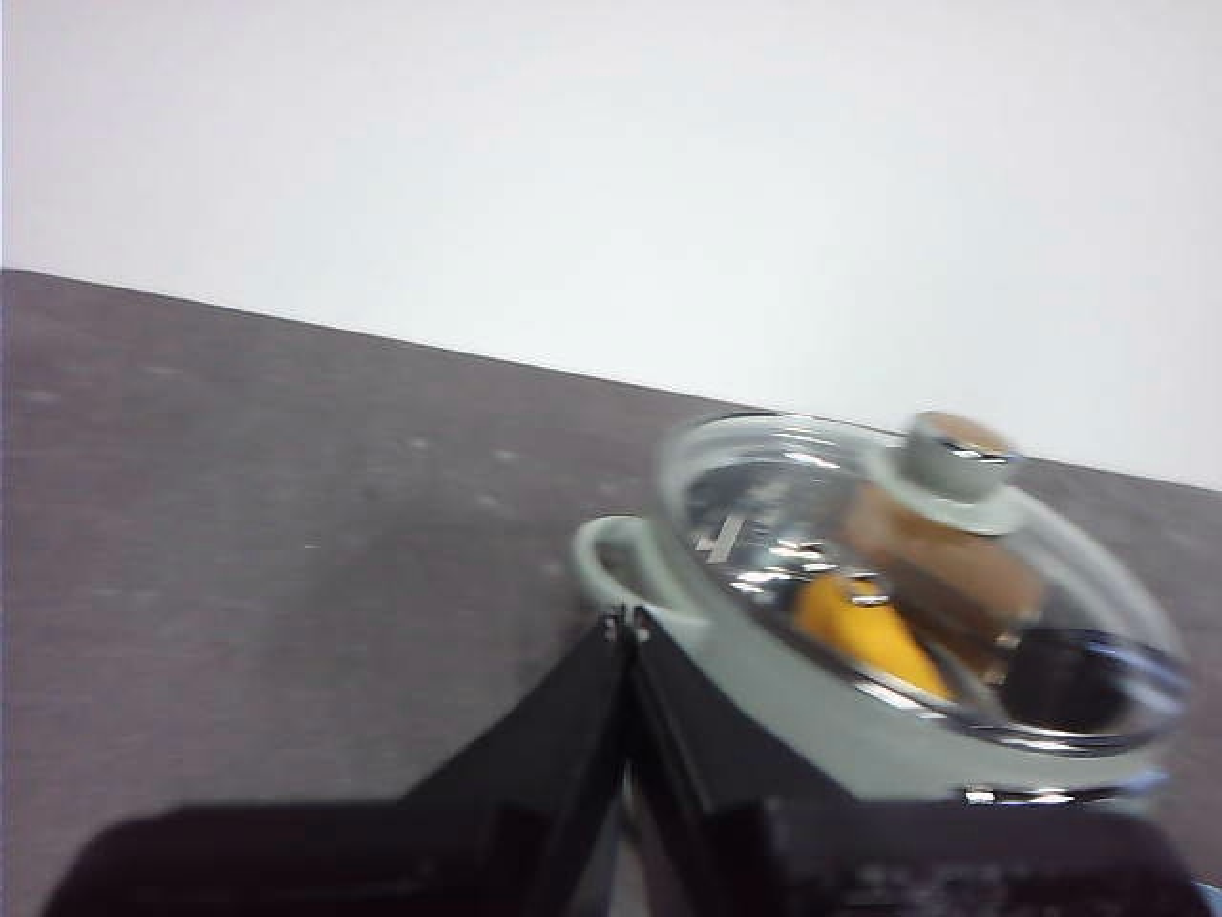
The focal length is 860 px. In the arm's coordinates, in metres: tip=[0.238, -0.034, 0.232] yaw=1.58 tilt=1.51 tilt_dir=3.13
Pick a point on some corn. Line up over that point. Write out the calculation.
Corn: at (863, 633)
Spot straight below the gripper: below the image
Error right in the image ≈ 0.153 m
Error up in the image ≈ 0.229 m
Image right, in the arm's axes = (cos(yaw), sin(yaw)) = (cos(1.58), sin(1.58)) = (-0.009, 1.000)
Image up, in the arm's axes = (-sin(yaw), cos(yaw)) = (-1.000, -0.009)
Move = error right · image right + error up · image up = 0.153 · (-0.009, 1.000) + 0.229 · (-1.000, -0.009) = (-0.230, 0.151) m
New position = tip + move = (0.238, -0.034) + (-0.230, 0.151) = (0.008, 0.117) m
Distance to move = √((-0.230)² + 0.151²) = 0.275 m
Lined up to begin with (within 0.02 m)? 0.275 ≥ 0.02, so no
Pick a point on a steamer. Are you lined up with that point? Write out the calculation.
Steamer: at (764, 671)
Spot straight below the gripper: below the image
Error right in the image ≈ 0.077 m
Error up in the image ≈ 0.135 m
Image right, in the arm's axes = (cos(yaw), sin(yaw)) = (cos(1.58), sin(1.58)) = (-0.009, 1.000)
Image up, in the arm's axes = (-sin(yaw), cos(yaw)) = (-1.000, -0.009)
Move = error right · image right + error up · image up = 0.077 · (-0.009, 1.000) + 0.135 · (-1.000, -0.009) = (-0.136, 0.076) m
New position = tip + move = (0.238, -0.034) + (-0.136, 0.076) = (0.102, 0.042) m
Distance to move = √((-0.136)² + 0.076²) = 0.156 m
Lined up (within 0.02 m)? 0.156 ≥ 0.02, so no
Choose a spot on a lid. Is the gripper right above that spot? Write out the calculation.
Lid: at (919, 574)
Spot straight below the gripper: below the image
Error right in the image ≈ 0.167 m
Error up in the image ≈ 0.232 m
Image right, in the arm's axes = (cos(yaw), sin(yaw)) = (cos(1.58), sin(1.58)) = (-0.009, 1.000)
Image up, in the arm's axes = (-sin(yaw), cos(yaw)) = (-1.000, -0.009)
Move = error right · image right + error up · image up = 0.167 · (-0.009, 1.000) + 0.232 · (-1.000, -0.009) = (-0.234, 0.165) m
New position = tip + move = (0.238, -0.034) + (-0.234, 0.165) = (0.004, 0.131) m
Distance to move = √((-0.234)² + 0.165²) = 0.286 m
Lined up (within 0.02 m)? 0.286 ≥ 0.02, so no
